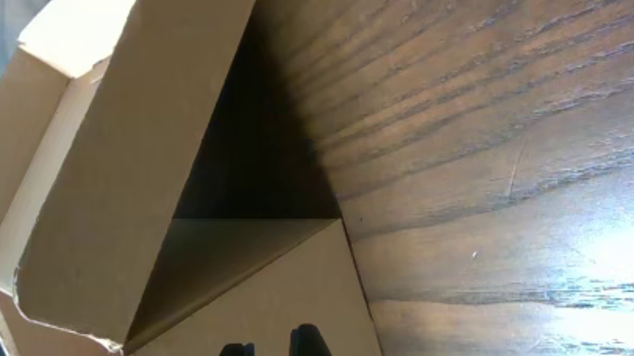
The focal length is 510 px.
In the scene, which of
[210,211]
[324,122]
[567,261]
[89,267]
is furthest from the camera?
[210,211]

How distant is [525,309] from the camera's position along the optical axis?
163 millimetres

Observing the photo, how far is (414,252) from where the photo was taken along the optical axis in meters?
0.182

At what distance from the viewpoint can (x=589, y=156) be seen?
13.6 cm

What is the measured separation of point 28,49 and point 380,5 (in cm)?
22.6

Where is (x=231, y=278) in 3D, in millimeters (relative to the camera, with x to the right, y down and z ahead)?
(-28, 33, 162)

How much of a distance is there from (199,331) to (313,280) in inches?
1.94

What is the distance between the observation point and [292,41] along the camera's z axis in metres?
0.185

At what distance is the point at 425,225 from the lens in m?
0.176

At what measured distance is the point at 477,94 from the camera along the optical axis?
14.9cm

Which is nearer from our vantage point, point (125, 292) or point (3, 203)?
point (125, 292)

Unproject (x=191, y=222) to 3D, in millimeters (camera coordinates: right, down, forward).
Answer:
(-68, 24, 265)

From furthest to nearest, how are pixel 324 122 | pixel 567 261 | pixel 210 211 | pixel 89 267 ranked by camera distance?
pixel 210 211
pixel 324 122
pixel 567 261
pixel 89 267

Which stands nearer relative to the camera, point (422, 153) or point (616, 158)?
point (616, 158)

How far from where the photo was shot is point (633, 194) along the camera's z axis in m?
0.133

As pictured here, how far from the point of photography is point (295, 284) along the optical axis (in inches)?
6.99

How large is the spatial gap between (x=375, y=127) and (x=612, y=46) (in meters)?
0.070

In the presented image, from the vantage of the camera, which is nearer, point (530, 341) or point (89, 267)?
point (89, 267)

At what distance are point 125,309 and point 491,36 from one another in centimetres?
12.3

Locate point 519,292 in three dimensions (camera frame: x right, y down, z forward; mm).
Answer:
(61, 35, 162)

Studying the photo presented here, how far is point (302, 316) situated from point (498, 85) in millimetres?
98

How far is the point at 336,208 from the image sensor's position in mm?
200
